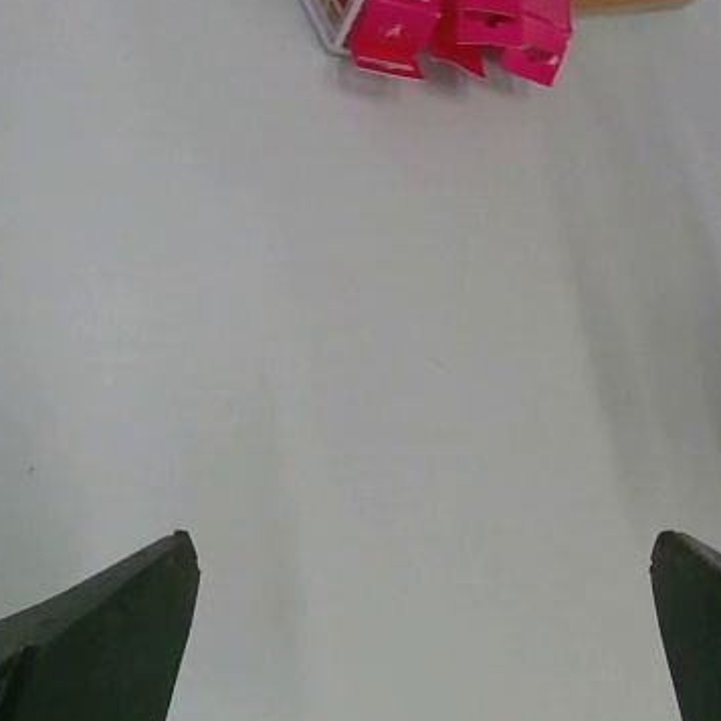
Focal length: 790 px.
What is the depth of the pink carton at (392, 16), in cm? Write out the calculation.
Real size ≈ 3.8 cm
Edges: (362, 8), (434, 29)
Apparent size = √((434 - 362)² + (29 - 8)²) = 75 px
Distance from the camera = focal length × real size / apparent size = 790 × 3.8 / 75 = 40.0 cm
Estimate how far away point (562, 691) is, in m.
0.383
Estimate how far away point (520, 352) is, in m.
0.421
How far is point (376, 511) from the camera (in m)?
0.365
